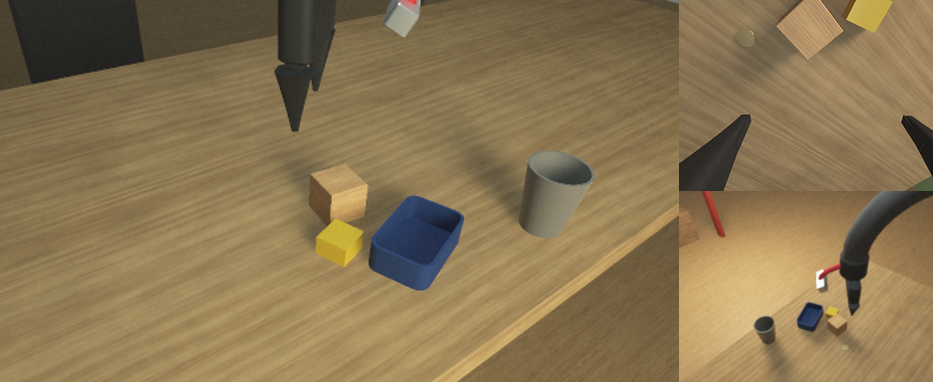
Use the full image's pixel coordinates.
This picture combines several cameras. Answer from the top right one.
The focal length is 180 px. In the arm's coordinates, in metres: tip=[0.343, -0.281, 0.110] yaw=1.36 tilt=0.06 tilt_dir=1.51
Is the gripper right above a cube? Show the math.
Cube: at (808, 25)
Spot straight below the gripper: (812, 51)
Error right in the picture ~ -0.007 m
Error up in the picture ~ 0.041 m
Picture right, in the arm's axes = (cos(yaw), sin(yaw)) = (cos(1.36), sin(1.36)) = (0.209, 0.978)
Picture up, in the arm's axes = (-sin(yaw), cos(yaw)) = (-0.978, 0.209)
Move = error right * picture right + error up * picture up = -0.007 * (0.209, 0.978) + 0.041 * (-0.978, 0.209) = (-0.042, 0.002) m
Goal = tip + move = (0.343, -0.281) + (-0.042, 0.002) = (0.301, -0.279) m
Length of the move = sqrt((-0.042)**2 + 0.002**2) = 0.042 m
Lined up (within 0.02 m)? 0.042 >= 0.02, so no
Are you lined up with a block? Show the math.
Block: at (866, 8)
Spot straight below the gripper: (812, 51)
Error right in the picture ~ 0.053 m
Error up in the picture ~ 0.052 m
Picture right, in the arm's axes = (cos(yaw), sin(yaw)) = (cos(1.36), sin(1.36)) = (0.209, 0.978)
Picture up, in the arm's axes = (-sin(yaw), cos(yaw)) = (-0.978, 0.209)
Move = error right * picture right + error up * picture up = 0.053 * (0.209, 0.978) + 0.052 * (-0.978, 0.209) = (-0.040, 0.063) m
Goal = tip + move = (0.343, -0.281) + (-0.040, 0.063) = (0.303, -0.218) m
Length of the move = sqrt((-0.040)**2 + 0.063**2) = 0.075 m
Lined up (within 0.02 m)? 0.075 >= 0.02, so no
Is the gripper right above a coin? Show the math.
Coin: at (745, 37)
Spot straight below the gripper: (812, 51)
Error right in the picture ~ -0.078 m
Error up in the picture ~ 0.018 m
Picture right, in the arm's axes = (cos(yaw), sin(yaw)) = (cos(1.36), sin(1.36)) = (0.209, 0.978)
Picture up, in the arm's axes = (-sin(yaw), cos(yaw)) = (-0.978, 0.209)
Move = error right * picture right + error up * picture up = -0.078 * (0.209, 0.978) + 0.018 * (-0.978, 0.209) = (-0.034, -0.073) m
Goal = tip + move = (0.343, -0.281) + (-0.034, -0.073) = (0.309, -0.354) m
Length of the move = sqrt((-0.034)**2 + (-0.073)**2) = 0.081 m
Lined up (within 0.02 m)? 0.081 >= 0.02, so no
